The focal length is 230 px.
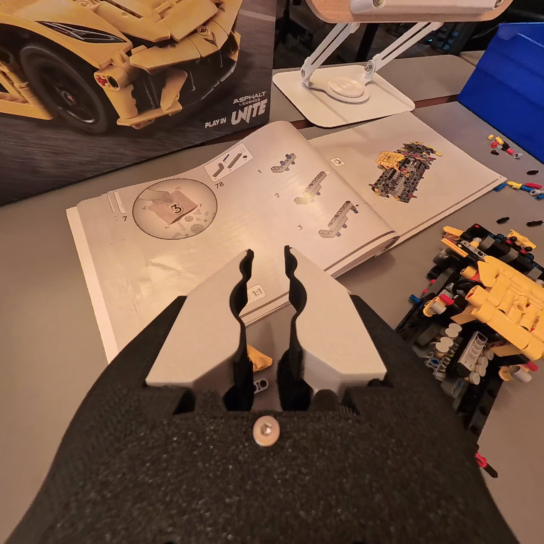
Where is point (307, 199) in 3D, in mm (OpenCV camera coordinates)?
(36, -73, 230)

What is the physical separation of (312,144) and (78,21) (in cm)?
25.0

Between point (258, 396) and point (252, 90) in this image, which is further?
point (252, 90)

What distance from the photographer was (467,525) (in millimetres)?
38

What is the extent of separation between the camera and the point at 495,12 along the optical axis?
0.301 meters

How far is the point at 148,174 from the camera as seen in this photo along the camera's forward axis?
0.262 meters

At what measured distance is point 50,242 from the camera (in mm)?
209

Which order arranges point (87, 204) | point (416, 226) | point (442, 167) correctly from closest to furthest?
point (87, 204) → point (416, 226) → point (442, 167)

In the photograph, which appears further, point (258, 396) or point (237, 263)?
point (258, 396)

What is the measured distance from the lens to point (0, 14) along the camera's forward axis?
0.147m

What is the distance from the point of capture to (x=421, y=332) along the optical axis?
0.633ft

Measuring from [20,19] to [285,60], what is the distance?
7.743 feet

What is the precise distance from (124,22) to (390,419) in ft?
0.992

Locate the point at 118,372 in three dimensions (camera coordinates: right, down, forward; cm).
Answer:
(-4.4, 2.9, 6.5)

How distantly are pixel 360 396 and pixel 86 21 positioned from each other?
0.293 metres

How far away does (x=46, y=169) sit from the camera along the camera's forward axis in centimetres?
21.8

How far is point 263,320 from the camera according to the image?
0.198 metres

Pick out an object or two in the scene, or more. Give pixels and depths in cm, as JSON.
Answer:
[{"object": "blue bin", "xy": [509, 88], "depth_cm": 37.4}, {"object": "open instruction booklet", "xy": [235, 212], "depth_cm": 24.3}, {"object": "white stand", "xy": [347, 91], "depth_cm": 38.7}]
